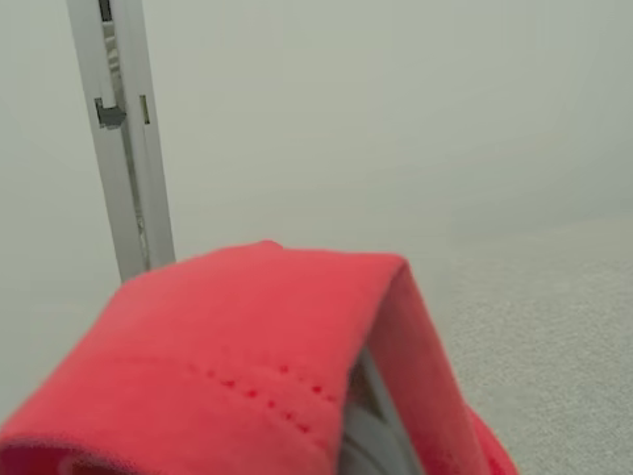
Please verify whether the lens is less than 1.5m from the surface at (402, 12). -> Yes
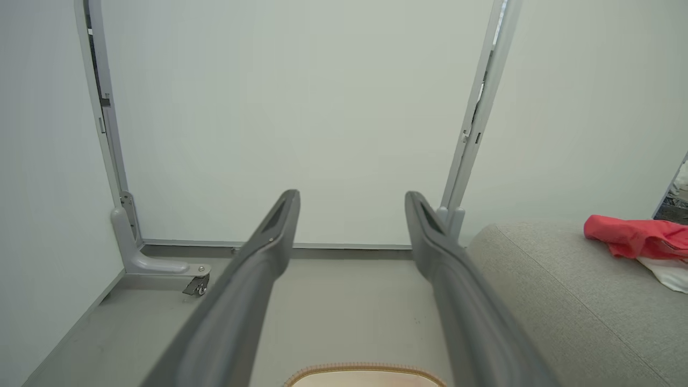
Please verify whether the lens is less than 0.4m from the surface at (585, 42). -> No
